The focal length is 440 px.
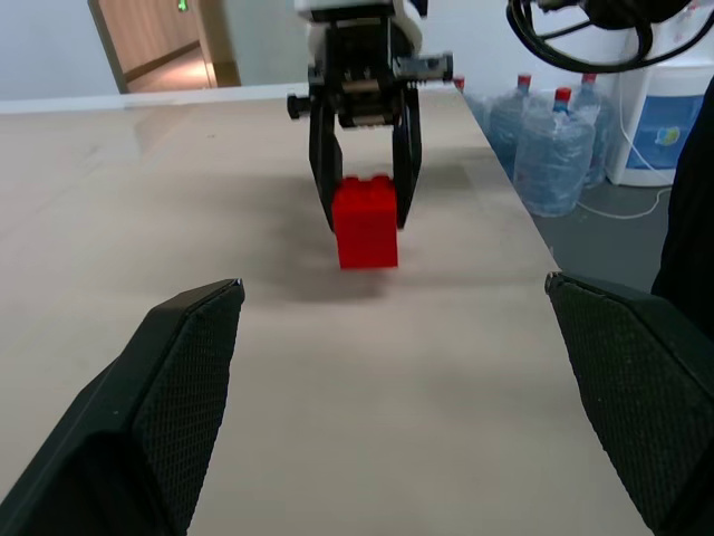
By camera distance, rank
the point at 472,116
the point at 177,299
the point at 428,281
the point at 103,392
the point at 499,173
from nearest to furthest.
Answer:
the point at 103,392
the point at 177,299
the point at 428,281
the point at 499,173
the point at 472,116

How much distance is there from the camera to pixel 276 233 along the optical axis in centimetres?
29.9

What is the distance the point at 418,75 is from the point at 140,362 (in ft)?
0.671

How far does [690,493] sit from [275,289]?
0.210m

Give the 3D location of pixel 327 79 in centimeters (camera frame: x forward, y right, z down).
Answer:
(22.4, -1.5, -9.7)

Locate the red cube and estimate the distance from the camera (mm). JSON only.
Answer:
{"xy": [367, 221], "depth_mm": 222}

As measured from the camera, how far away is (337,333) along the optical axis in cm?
21.6

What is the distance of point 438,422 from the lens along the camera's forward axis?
170 mm

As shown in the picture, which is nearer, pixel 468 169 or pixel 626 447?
pixel 626 447

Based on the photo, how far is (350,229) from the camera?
22.5cm

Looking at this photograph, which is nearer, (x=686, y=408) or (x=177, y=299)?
(x=686, y=408)

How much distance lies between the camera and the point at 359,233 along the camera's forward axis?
0.226 meters

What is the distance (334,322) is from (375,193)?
2.73 inches

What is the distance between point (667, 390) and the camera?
0.064 metres

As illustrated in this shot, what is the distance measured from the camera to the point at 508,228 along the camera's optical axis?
291 mm

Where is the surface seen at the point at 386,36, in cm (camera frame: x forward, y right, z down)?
(21.5, 1.5, -11.4)

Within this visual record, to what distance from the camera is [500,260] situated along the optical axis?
0.260 m
